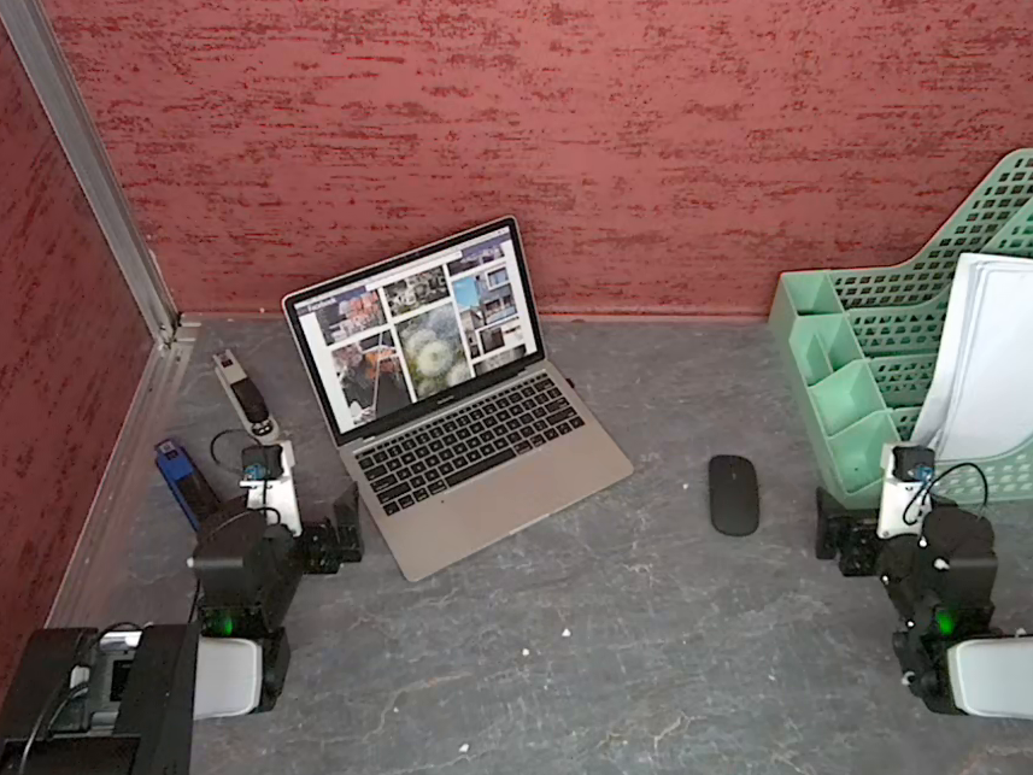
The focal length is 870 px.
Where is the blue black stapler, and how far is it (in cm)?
(183, 480), 101.6 cm
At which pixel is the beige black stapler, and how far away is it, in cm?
(251, 412), 106.4 cm
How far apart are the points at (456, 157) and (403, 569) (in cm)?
49.4
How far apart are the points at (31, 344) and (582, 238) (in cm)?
66.8
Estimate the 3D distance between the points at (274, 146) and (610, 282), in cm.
47.1
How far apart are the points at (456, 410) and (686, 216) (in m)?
0.390
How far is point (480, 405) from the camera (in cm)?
112.4
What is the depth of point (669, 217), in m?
1.130
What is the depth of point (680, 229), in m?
1.148
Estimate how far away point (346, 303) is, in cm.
101.7
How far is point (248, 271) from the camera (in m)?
1.208
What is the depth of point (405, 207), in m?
1.122
